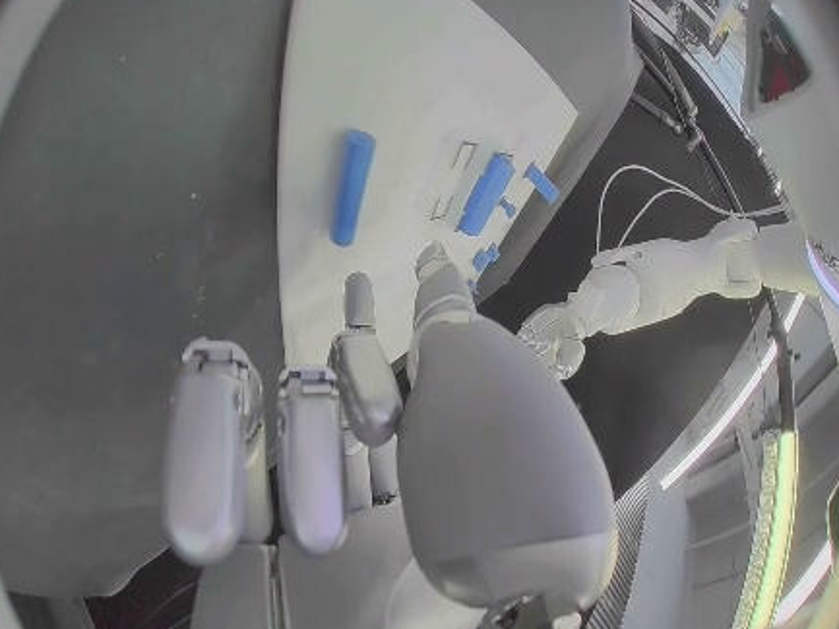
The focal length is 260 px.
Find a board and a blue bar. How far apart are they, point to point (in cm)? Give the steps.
Board: at (345, 78), depth ≈ 8.4 cm
Blue bar: at (353, 186), depth ≈ 11.3 cm
Offset across the image ≈ 2.8 cm
Depth offset = 11.3 - 8.4 = 2.9 cm
Total distance = √(offset across the image² + depth offset²) = √(2.8² + 2.9²) = 4.0 cm
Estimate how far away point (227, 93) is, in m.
0.059
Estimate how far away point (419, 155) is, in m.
0.149
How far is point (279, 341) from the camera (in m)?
0.182
